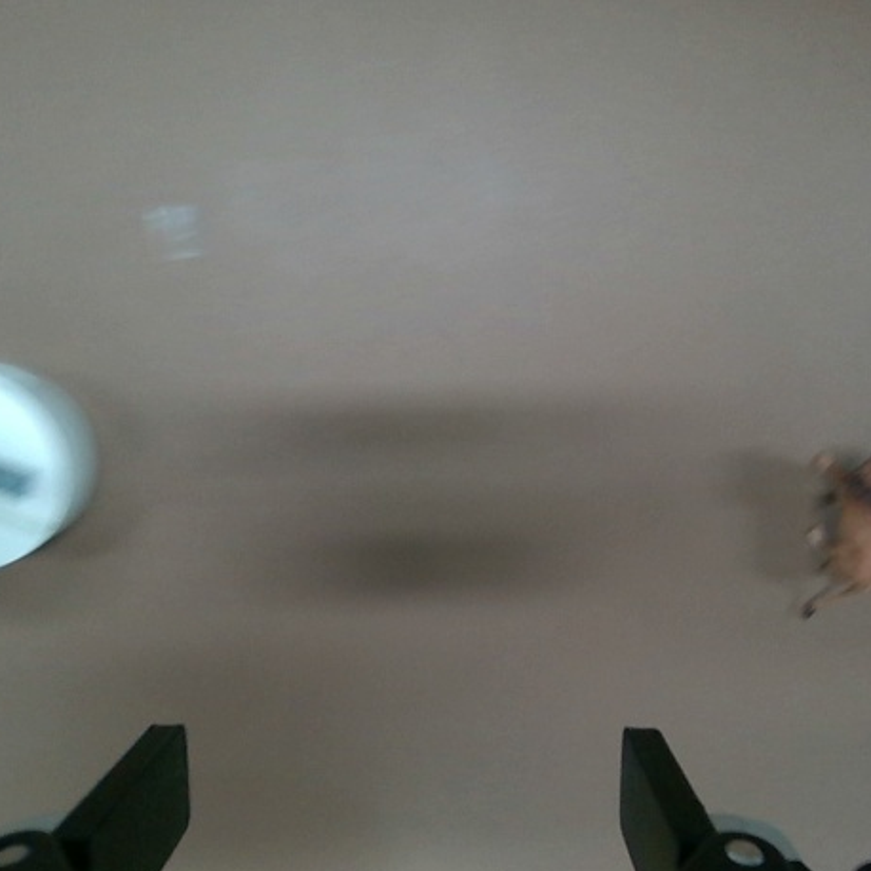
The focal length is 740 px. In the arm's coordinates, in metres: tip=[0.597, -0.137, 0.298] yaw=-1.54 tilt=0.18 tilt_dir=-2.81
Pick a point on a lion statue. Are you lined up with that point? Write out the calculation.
Lion statue: pixel (864, 527)
Spot straight below the gripper: (408, 440)
Gap right in the image ≈ 0.275 m
Gap up in the image ≈ -0.054 m
Image right, in the arm's axes = (cos(yaw), sin(yaw)) = (cos(-1.54), sin(-1.54)) = (0.031, -1.000)
Image up, in the arm's axes = (-sin(yaw), cos(yaw)) = (1.000, 0.031)
Move = gap right * image right + gap up * image up = 0.275 * (0.031, -1.000) + (-0.054) * (1.000, 0.031) = (-0.045, -0.277) m
New position = tip + move = (0.597, -0.137) + (-0.045, -0.277) = (0.552, -0.414) m
Length of the move = sqrt((-0.045)^2 + (-0.277)^2) = 0.281 m
Lined up (within 0.02 m)? 0.281 >= 0.02, so no
